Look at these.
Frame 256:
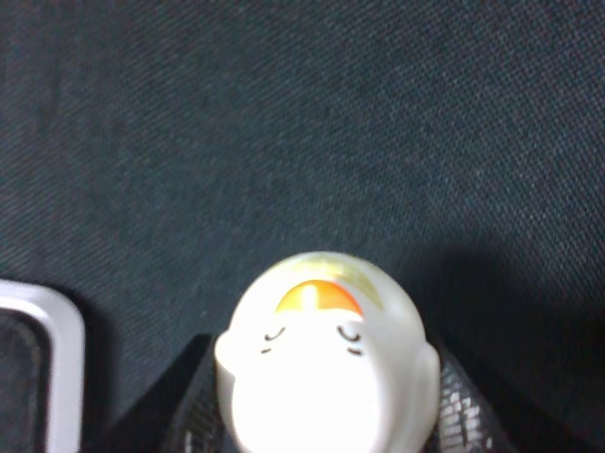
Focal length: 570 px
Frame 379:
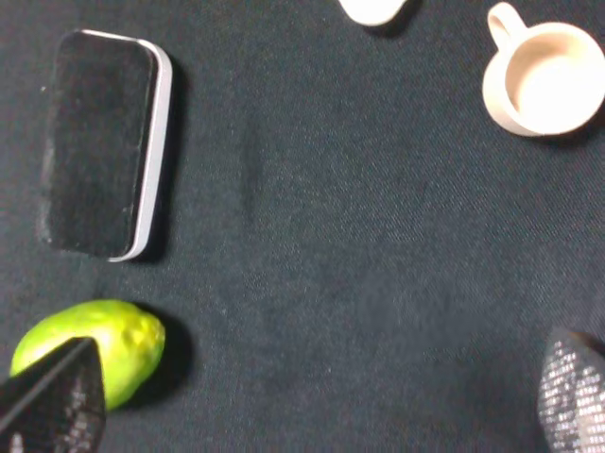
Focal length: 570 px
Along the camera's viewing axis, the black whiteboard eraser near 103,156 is 0.326 m out.
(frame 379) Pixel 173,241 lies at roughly 0.360 m from the camera.
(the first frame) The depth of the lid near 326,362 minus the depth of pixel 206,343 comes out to -0.021 m.
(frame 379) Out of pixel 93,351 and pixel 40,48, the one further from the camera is pixel 40,48.
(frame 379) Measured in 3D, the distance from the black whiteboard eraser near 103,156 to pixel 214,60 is 0.086 m.
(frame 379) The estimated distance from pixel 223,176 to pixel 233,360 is 0.117 m.
